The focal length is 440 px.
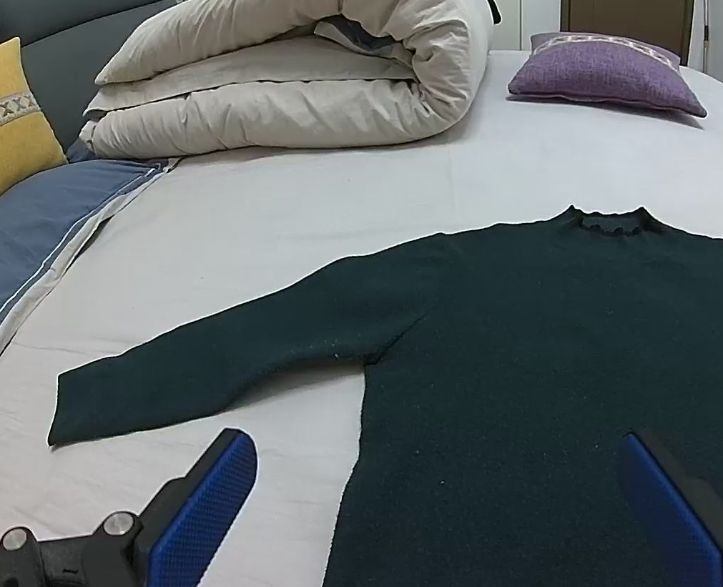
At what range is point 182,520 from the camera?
3.07 inches

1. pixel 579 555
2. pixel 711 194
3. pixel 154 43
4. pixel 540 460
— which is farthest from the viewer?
pixel 154 43

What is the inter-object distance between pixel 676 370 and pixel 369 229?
1.177 feet

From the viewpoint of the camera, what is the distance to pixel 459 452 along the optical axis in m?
0.274

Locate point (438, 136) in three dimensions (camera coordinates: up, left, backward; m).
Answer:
(0.260, -0.121, -0.679)

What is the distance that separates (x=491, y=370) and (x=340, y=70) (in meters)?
0.580

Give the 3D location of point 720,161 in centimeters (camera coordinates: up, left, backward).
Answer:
(22.1, -57.2, -50.3)

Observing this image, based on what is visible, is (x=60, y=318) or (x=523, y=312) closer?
(x=523, y=312)

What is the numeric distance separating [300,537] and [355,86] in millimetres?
641

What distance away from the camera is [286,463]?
29.9 centimetres

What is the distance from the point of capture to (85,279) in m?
0.572

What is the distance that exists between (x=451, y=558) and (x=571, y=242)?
336mm

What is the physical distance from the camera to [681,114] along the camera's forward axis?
2.156 feet

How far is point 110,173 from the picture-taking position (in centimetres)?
78.7

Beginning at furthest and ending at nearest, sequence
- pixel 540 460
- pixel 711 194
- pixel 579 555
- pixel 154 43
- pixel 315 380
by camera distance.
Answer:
pixel 154 43, pixel 711 194, pixel 315 380, pixel 540 460, pixel 579 555

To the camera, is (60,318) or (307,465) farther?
(60,318)

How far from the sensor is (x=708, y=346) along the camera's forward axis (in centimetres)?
27.8

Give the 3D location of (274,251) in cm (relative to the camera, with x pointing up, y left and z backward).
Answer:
(4.9, 10.4, -50.8)

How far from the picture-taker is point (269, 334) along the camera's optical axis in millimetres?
390

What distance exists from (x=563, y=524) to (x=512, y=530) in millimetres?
32

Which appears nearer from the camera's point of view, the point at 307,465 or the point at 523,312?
the point at 307,465

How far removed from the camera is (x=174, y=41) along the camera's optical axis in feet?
2.264

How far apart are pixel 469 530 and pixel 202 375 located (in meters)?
0.258
